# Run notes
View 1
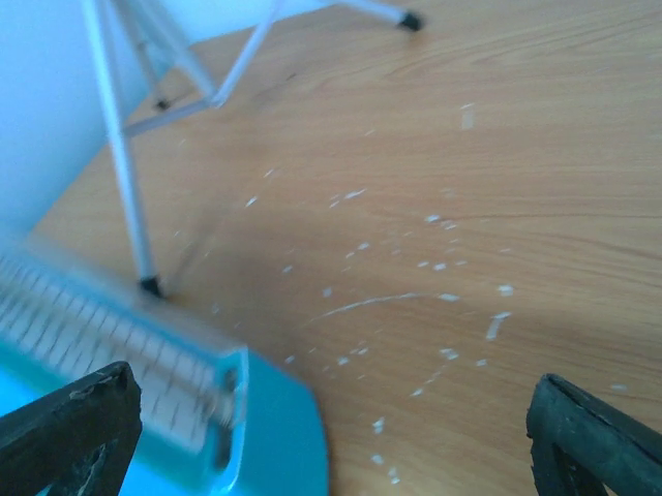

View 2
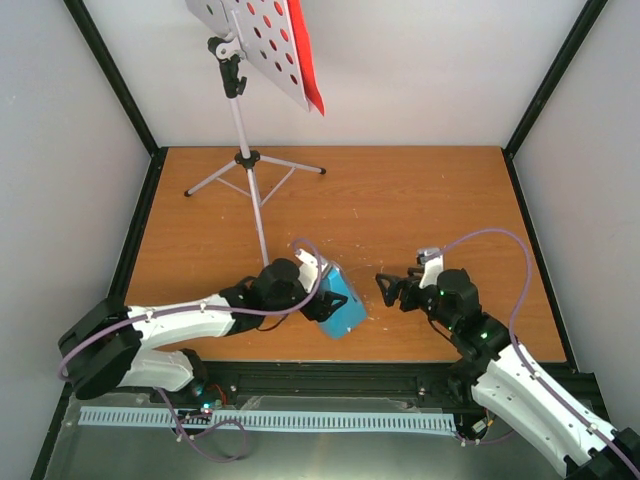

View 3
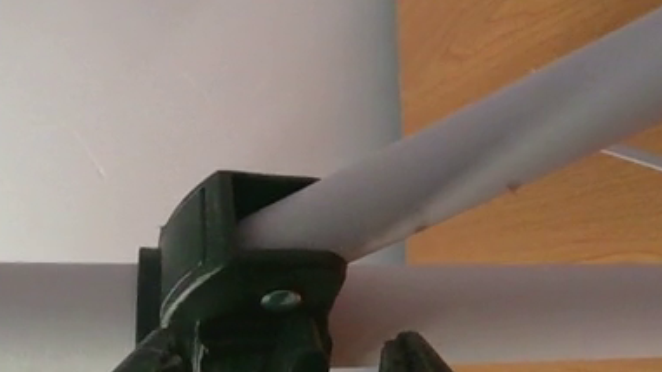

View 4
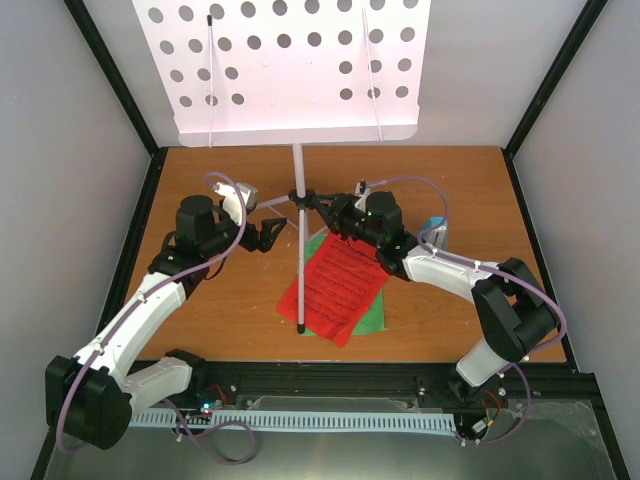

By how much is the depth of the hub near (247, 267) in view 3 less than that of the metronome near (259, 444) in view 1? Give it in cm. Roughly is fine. 10 centimeters
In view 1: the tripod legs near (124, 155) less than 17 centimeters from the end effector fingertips no
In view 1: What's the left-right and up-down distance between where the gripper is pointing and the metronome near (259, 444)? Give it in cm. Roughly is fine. 4 centimeters left; 10 centimeters down
